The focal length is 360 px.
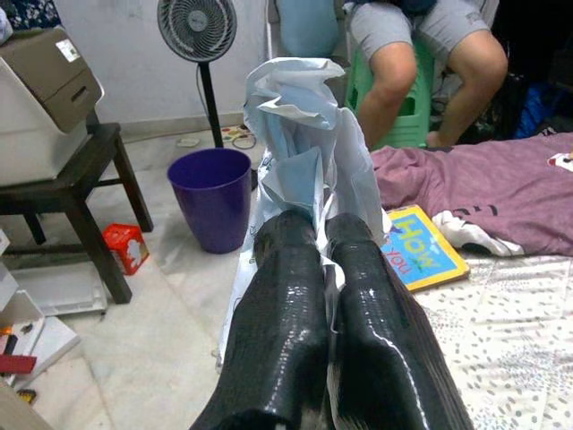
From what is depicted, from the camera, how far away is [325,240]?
3.43 inches

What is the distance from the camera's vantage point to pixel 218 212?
108.7 centimetres

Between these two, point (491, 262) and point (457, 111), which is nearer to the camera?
point (491, 262)

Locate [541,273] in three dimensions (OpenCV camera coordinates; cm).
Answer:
(40.1, 9.8, 57.1)

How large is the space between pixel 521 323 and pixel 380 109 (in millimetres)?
783

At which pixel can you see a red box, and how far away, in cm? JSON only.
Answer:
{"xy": [125, 247], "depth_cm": 111.1}

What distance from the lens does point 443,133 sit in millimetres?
1321

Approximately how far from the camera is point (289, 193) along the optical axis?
3.92 inches

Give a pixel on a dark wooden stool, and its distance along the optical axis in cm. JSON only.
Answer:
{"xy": [75, 184], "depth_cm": 86.2}

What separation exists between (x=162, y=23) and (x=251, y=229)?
4.026 feet

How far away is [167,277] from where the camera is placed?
1.146m

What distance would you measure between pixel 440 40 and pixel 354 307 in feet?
4.280

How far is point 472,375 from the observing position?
1.448ft

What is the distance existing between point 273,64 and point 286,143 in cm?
2.1

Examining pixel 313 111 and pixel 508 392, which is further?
pixel 508 392

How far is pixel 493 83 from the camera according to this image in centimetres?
107.7

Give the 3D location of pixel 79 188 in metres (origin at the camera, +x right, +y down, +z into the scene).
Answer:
(-0.494, -0.054, 0.876)

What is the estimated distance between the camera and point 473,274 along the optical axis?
1.888ft

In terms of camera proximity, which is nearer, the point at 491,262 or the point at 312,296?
the point at 312,296
